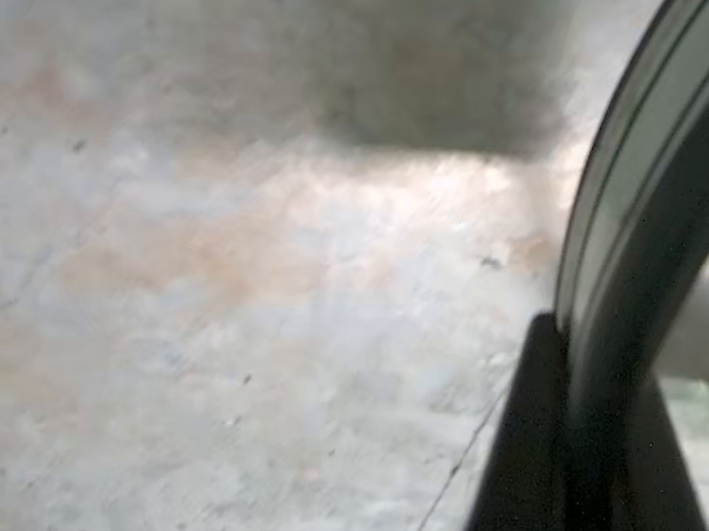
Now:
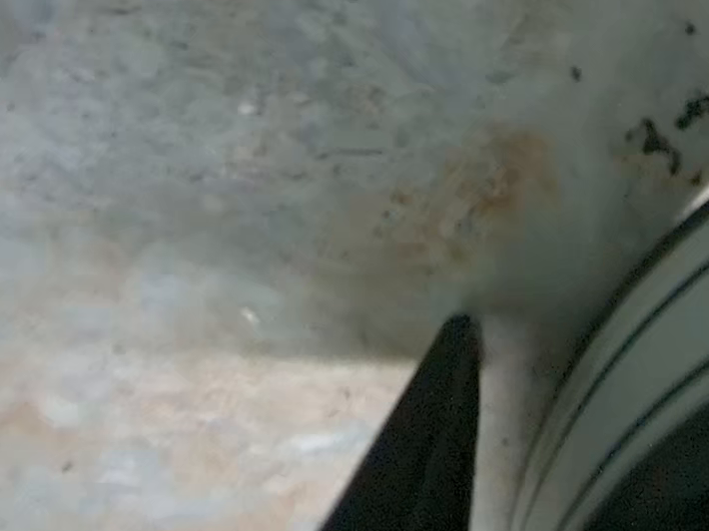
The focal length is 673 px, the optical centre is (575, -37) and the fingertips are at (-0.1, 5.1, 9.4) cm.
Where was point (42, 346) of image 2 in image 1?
[77, 12]
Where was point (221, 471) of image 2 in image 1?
[225, 165]
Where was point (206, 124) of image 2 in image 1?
out of view
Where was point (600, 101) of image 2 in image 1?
out of view
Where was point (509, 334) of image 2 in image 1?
[501, 49]
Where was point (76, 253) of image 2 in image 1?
out of view
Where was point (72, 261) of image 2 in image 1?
out of view
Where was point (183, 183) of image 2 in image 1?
out of view
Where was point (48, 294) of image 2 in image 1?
out of view
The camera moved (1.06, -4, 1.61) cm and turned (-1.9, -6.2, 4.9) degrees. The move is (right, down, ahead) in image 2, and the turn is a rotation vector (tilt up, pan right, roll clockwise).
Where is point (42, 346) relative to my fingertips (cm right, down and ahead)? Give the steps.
Same point in image 1: (77, 12)
Lens distortion: small
Without the rotation = (77, 12) rotated by (1.9, 6.2, -4.9) degrees = (187, 23)
Shift in y = 23 - 346 = -323 px
Pixels from centre = 23 - (-37) = 60 px
Depth = (focal length · move down - pixels from centre · move ahead) / shift = (673 · (-4) - 60 · 1.61) / (-323) = (-2692 - 96.6) / (-323) = -2788.6 / (-323) = 8.6 cm
Right of the camera ≈ -6.9 cm
Down from the camera ≈ 4.6 cm
From the fingertips = (right, down, depth) - fingertips = (-6.9, 4.6, 8.6) - (-0.1, 5.1, 9.4) = (-6.8, -0.5, -0.8) cm
Between the fingers? no
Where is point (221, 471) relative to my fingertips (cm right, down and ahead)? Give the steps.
Same point in image 1: (225, 165)
Lens distortion: small
Without the rotation = (225, 165) rotated by (1.9, 6.2, -4.9) degrees = (332, 157)
Shift in y = 157 - 471 = -314 px
Pixels from centre = 157 - (-37) = 194 px
Depth = (focal length · move down - pixels from centre · move ahead) / shift = (673 · (-4) - 194 · 1.61) / (-314) = (-2692 - 312.34) / (-314) = -3004.34 / (-314) = 9.6 cm
Right of the camera ≈ -5.0 cm
Down from the camera ≈ 6.7 cm
From the fingertips = (right, down, depth) - fingertips = (-5.0, 6.7, 9.6) - (-0.1, 5.1, 9.4) = (-4.9, 1.6, 0.2) cm
Between the fingers? maybe
